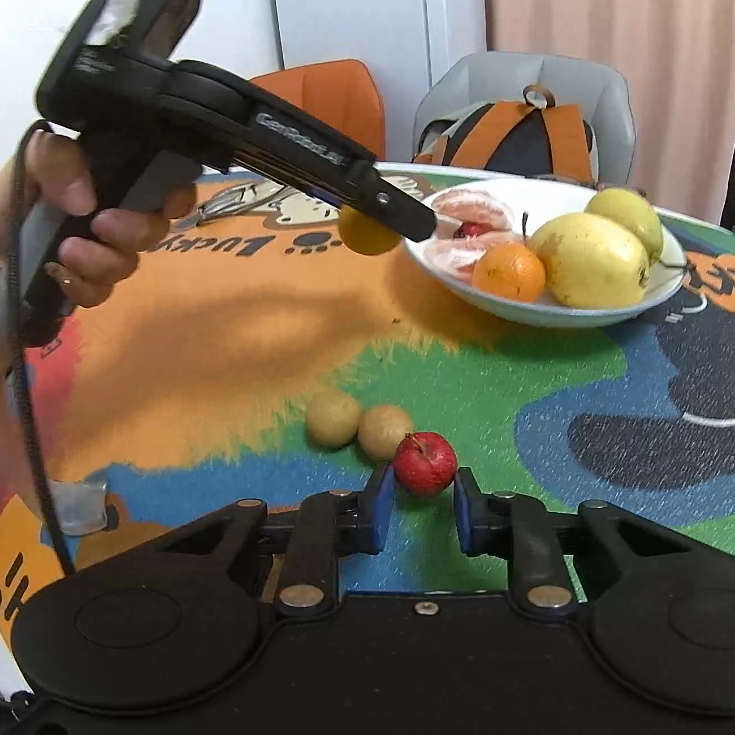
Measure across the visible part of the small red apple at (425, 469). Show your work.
Physical size ≈ 2.3 cm
Edge pixels: (425, 431), (425, 496)
Size in the image = 496 - 431 = 65 px
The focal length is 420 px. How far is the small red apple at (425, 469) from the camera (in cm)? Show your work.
Distance from the camera = focal length · physical size / size in the image = 420 · 2.3 / 65 = 14.9 cm
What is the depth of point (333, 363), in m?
0.247
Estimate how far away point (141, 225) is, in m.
0.137
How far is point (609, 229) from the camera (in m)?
0.219
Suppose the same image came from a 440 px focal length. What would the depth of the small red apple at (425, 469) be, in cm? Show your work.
Distance from the camera = focal length · physical size / size in the image = 440 · 2.3 / 65 = 15.6 cm
